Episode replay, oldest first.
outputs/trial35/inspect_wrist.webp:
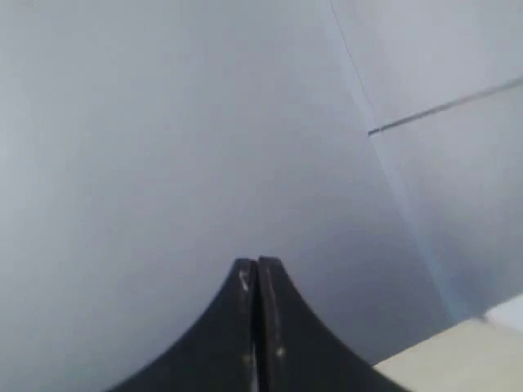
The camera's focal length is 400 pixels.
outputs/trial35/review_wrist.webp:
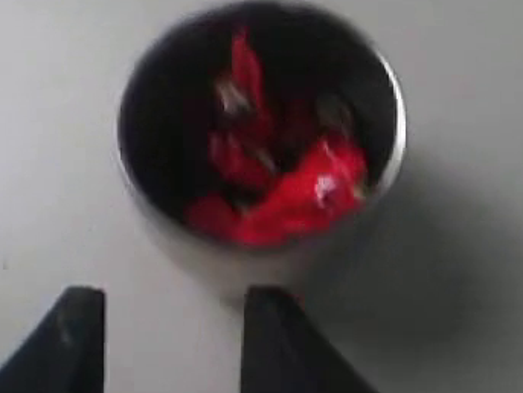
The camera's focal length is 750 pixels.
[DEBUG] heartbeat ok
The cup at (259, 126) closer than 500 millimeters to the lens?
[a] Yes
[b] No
[a] Yes
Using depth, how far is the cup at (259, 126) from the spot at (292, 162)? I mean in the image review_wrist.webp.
12 millimeters
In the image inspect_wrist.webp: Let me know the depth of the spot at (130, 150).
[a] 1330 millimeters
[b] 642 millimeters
[b] 642 millimeters
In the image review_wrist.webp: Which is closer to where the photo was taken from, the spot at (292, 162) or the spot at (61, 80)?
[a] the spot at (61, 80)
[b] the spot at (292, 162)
[b] the spot at (292, 162)
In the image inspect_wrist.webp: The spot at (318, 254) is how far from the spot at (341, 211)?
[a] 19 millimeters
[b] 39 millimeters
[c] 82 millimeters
[c] 82 millimeters
